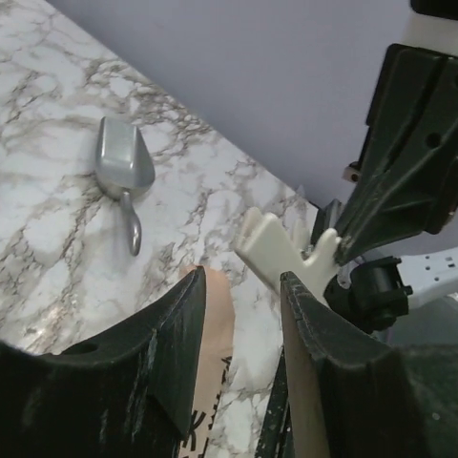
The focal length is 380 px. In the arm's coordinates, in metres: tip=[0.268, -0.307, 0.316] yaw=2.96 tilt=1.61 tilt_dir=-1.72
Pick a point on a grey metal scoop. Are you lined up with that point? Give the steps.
Grey metal scoop: pixel (125, 174)
Going straight down, the gripper lands at: (75, 443)
Error right in the image ≈ -0.043 m, after correcting for the viewing angle (in raw pixels, the point is right of the landing spot)
Error up in the image ≈ 0.312 m
Image right, in the arm's axes = (cos(yaw), sin(yaw)) = (cos(2.96), sin(2.96)) = (-0.984, 0.181)
Image up, in the arm's axes = (-sin(yaw), cos(yaw)) = (-0.181, -0.984)
Move = error right · image right + error up · image up = -0.043 · (-0.984, 0.181) + 0.312 · (-0.181, -0.984) = (-0.014, -0.315) m
Goal = tip + move = (0.268, -0.307) + (-0.014, -0.315) = (0.254, -0.622) m
Distance to move = √((-0.014)² + (-0.315)²) = 0.315 m
Lined up (within 0.02 m)? 0.315 ≥ 0.02, so no
